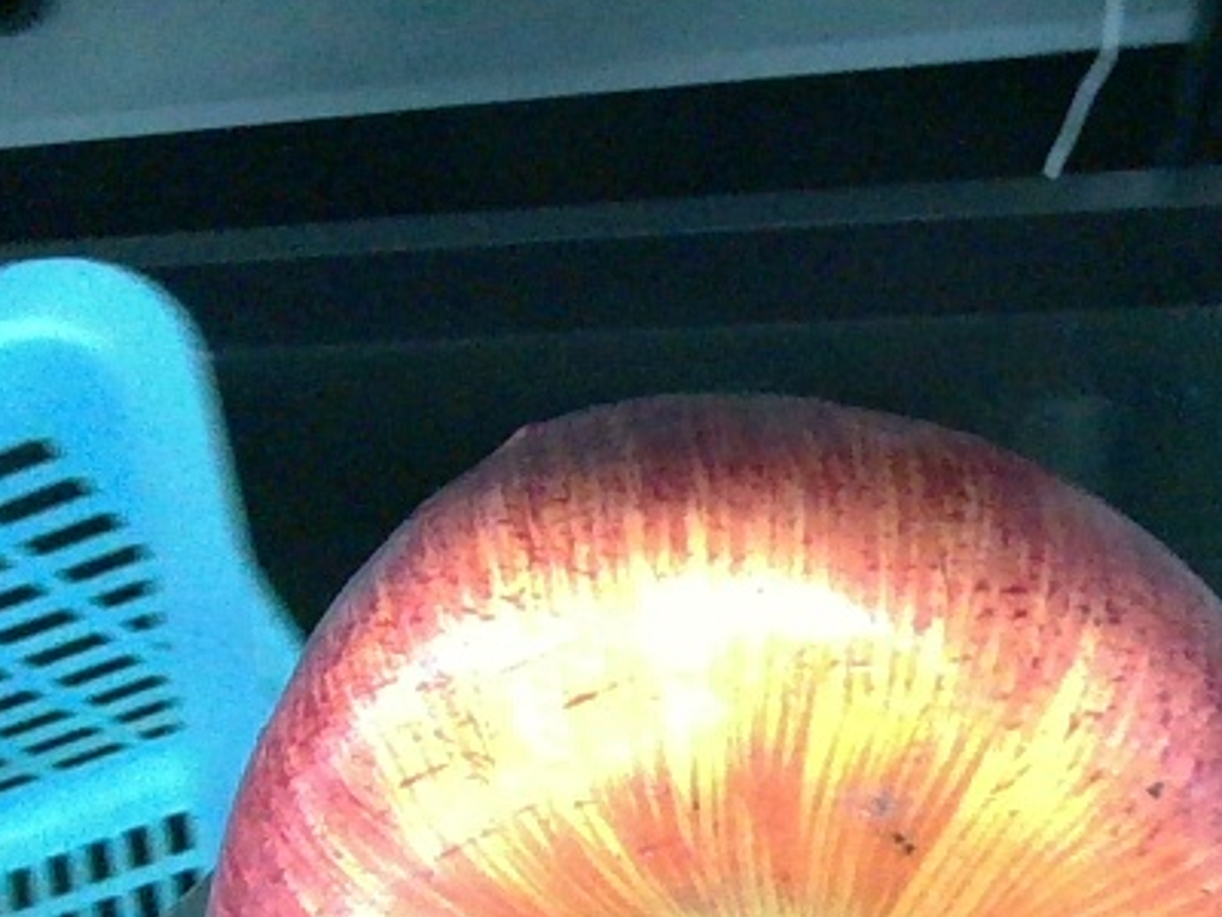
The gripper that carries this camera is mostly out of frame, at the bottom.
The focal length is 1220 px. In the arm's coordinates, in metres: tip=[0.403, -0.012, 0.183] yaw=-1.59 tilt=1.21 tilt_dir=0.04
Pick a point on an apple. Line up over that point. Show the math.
Apple: at (789, 872)
Spot straight below the gripper: (762, 880)
Gap right in the image: about 0.003 m
Gap up in the image: about -0.018 m
Image right, in the arm's axes = (cos(yaw), sin(yaw)) = (cos(-1.59), sin(-1.59)) = (-0.019, -1.000)
Image up, in the arm's axes = (-sin(yaw), cos(yaw)) = (1.000, -0.019)
Move = gap right * image right + gap up * image up = 0.003 * (-0.019, -1.000) + (-0.018) * (1.000, -0.019) = (-0.018, -0.003) m
New position = tip + move = (0.403, -0.012) + (-0.018, -0.003) = (0.385, -0.015) m
Length of the move = sqrt((-0.018)^2 + (-0.003)^2) = 0.018 m
Lined up already (within 0.02 m)? 0.018 < 0.02, so yes
